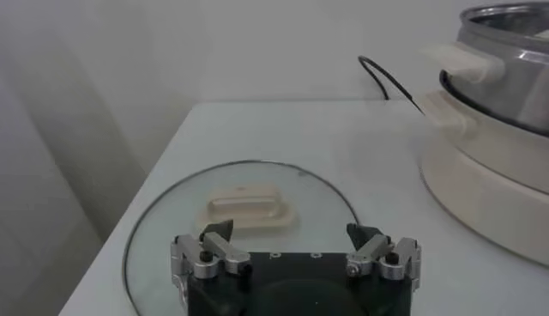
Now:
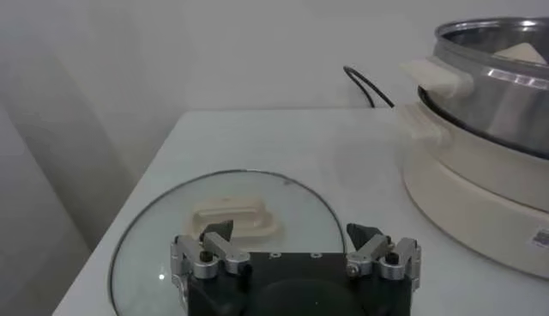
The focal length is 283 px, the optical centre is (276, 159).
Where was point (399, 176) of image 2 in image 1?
[416, 168]
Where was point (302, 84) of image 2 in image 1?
[315, 75]
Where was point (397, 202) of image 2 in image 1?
[415, 194]
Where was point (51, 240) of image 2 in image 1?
[65, 231]
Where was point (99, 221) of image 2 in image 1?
[111, 213]
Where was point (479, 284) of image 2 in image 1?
[504, 279]
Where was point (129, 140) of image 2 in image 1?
[140, 132]
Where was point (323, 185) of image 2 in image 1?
[338, 177]
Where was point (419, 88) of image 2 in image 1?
[443, 74]
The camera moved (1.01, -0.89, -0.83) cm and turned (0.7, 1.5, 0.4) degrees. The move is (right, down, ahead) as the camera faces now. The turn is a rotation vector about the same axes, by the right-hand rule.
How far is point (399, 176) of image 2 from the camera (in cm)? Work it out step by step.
Same point in image 1: (416, 168)
Lens distortion: small
Without the rotation = (416, 168) rotated by (-0.7, -1.5, -0.4) degrees = (407, 170)
Parallax in x = 407 - 399 = 8 px, too small to triangulate
Depth by eye ~ 46.1 cm
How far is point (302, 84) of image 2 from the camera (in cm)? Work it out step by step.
Same point in image 1: (315, 75)
Lens distortion: small
Without the rotation = (315, 75) rotated by (-0.7, -1.5, -0.4) degrees = (307, 79)
Parallax in x = 307 - 302 = 5 px, too small to triangulate
Depth by eye ~ 63.7 cm
